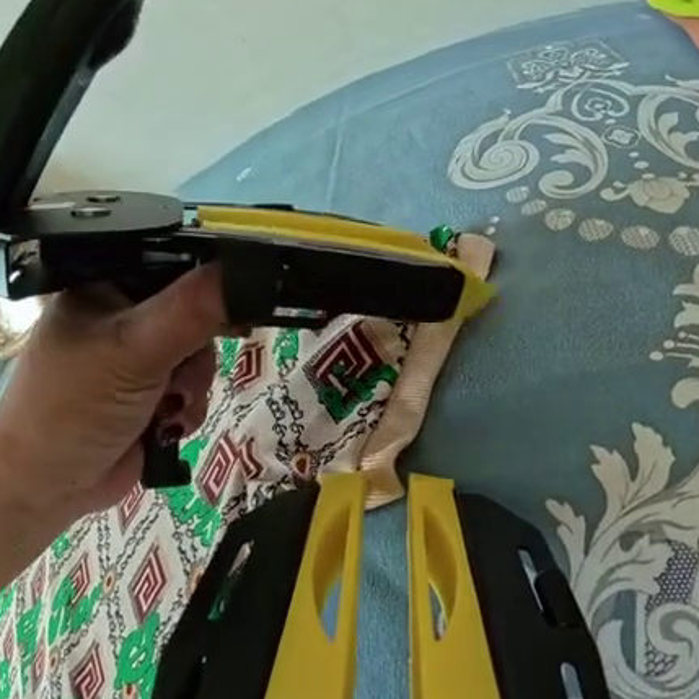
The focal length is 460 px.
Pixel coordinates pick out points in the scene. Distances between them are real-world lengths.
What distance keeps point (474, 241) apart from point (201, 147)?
25.96 inches

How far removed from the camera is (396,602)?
0.556 feet

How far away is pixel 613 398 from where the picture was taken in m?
0.174

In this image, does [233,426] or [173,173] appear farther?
[173,173]

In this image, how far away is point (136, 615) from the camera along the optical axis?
0.253 m

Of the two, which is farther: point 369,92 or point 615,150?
point 369,92

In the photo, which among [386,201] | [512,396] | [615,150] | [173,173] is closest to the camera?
[512,396]

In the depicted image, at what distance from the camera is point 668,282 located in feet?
0.635

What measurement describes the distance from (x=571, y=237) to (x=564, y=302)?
1.99 inches

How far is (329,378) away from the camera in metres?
0.257

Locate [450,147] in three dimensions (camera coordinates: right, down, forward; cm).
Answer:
(8.1, -17.6, 38.0)

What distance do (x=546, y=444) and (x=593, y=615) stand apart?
73 mm

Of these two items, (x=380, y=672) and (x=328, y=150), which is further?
(x=328, y=150)

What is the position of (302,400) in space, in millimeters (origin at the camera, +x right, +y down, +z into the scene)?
(-27, 28, 263)

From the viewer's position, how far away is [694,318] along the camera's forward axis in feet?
0.573

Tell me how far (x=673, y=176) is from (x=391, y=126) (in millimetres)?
298

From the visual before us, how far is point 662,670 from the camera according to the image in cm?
10.1

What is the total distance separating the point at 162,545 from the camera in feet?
0.916

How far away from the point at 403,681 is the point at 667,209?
10.88 inches

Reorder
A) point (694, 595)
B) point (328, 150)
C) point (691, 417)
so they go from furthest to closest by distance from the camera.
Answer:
point (328, 150) → point (691, 417) → point (694, 595)

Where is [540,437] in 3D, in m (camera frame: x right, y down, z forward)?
(0.081, 0.034, 0.181)

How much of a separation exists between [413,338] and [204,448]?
16.7 cm

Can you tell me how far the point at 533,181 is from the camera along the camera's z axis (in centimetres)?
29.5
